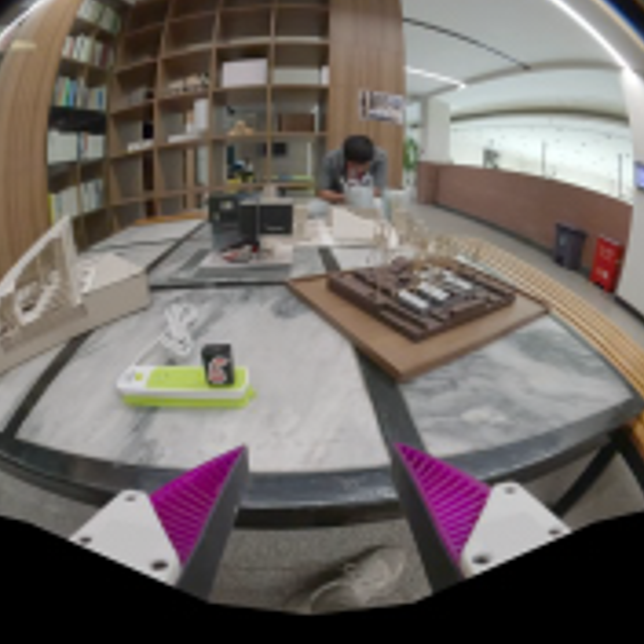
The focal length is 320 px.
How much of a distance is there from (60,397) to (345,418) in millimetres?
455

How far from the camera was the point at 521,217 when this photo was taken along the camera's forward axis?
4.445 m

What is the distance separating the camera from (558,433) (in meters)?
0.346

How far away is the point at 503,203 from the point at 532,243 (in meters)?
1.047

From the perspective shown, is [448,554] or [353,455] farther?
[353,455]

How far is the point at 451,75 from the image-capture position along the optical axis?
15.094ft

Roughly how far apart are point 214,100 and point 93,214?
5.388ft

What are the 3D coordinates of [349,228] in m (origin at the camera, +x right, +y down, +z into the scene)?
(0.117, -0.393, 1.310)

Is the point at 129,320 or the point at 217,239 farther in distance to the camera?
the point at 217,239

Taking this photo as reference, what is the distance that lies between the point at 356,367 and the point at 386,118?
9.492 feet

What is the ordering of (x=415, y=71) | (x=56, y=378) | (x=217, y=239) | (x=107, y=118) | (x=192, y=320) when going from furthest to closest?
(x=415, y=71), (x=107, y=118), (x=217, y=239), (x=192, y=320), (x=56, y=378)

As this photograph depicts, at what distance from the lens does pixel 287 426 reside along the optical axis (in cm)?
38.4

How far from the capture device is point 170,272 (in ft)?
2.929

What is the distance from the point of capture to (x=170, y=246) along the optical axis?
3.874ft

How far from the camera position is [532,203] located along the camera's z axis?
4.110 metres

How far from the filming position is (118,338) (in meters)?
0.550

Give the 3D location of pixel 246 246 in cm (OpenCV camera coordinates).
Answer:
(-25.0, -25.2, 103.3)

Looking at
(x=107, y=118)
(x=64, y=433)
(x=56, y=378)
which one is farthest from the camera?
(x=107, y=118)

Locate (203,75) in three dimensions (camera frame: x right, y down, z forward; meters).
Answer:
(-1.250, -2.672, 2.469)

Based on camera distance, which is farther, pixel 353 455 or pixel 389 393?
pixel 389 393

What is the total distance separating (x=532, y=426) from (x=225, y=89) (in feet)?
10.470

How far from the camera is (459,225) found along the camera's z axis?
5.050 meters

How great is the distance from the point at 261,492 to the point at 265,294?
52.5cm
